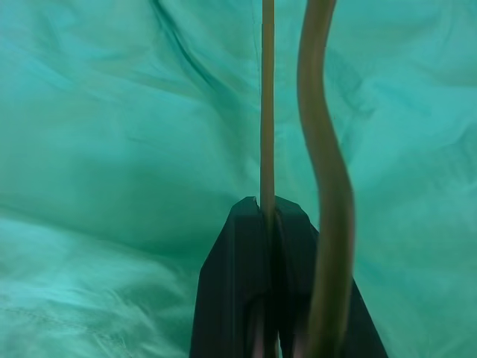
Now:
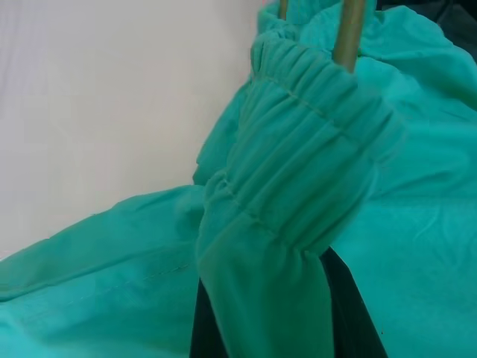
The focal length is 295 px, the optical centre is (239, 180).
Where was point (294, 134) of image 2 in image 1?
out of view
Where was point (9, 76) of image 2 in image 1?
out of view
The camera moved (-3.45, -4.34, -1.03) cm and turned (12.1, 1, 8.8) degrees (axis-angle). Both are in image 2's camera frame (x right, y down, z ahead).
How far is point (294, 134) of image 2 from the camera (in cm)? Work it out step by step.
In image 1: out of view, so can't triangulate
Depth by eye: about 6.5 cm
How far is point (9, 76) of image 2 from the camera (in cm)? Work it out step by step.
In image 1: out of view, so can't triangulate
Depth by eye: about 31.1 cm
